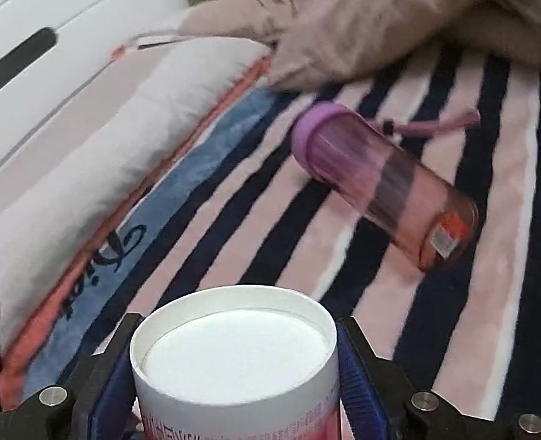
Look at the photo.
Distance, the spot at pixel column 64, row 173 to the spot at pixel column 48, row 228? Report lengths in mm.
Roughly 86mm in a straight line.
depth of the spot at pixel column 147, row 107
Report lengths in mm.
About 496mm from the camera.
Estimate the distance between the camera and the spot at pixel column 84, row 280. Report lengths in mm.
Roughly 384mm.
